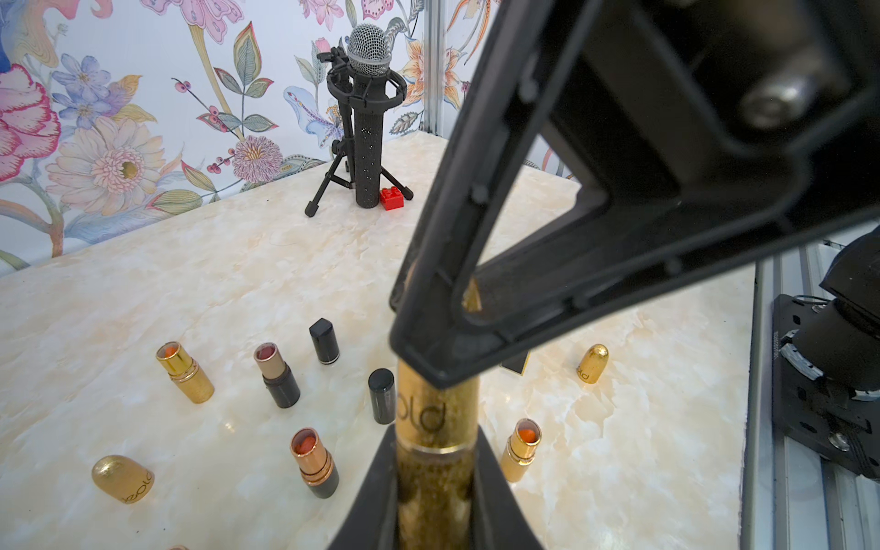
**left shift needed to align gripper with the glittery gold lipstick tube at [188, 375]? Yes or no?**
Yes

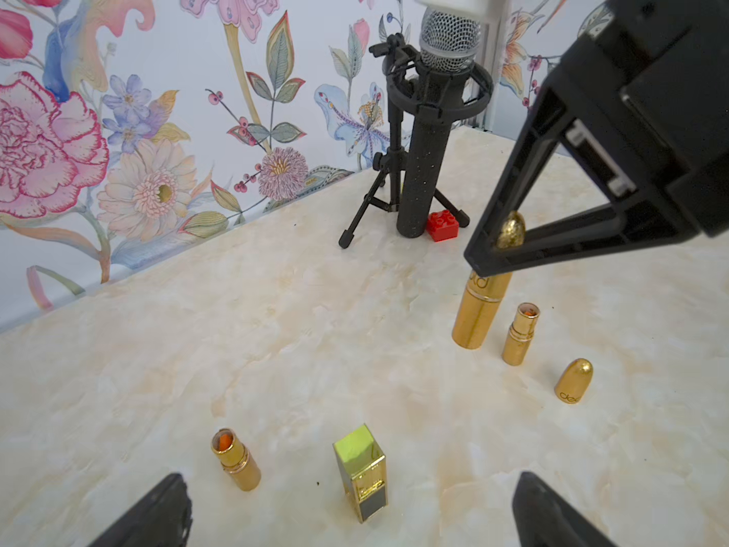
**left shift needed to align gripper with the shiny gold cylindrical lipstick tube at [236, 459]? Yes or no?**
Yes

